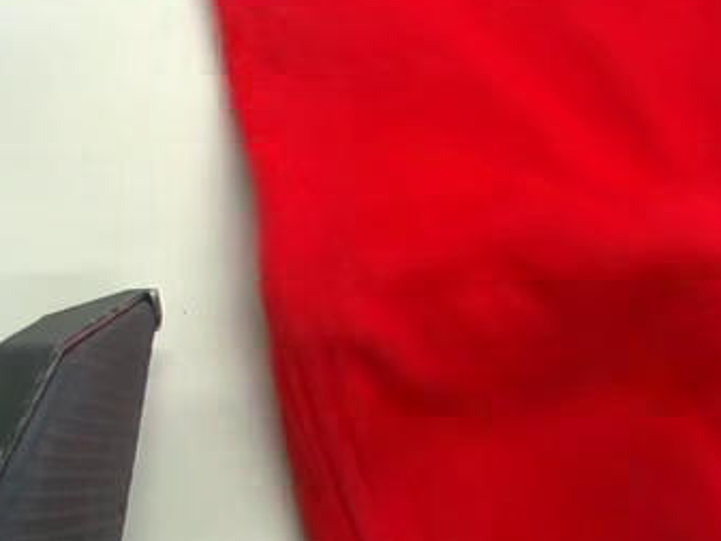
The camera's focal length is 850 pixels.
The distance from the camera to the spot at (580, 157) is 12.0 centimeters.
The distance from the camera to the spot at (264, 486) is 10.3 centimeters.
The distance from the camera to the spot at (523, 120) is 12.1 centimeters.
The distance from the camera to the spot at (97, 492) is 7.7 centimeters.
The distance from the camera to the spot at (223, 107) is 13.0 centimeters.
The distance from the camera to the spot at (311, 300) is 10.0 centimeters.
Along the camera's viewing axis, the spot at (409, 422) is 9.6 centimeters out.
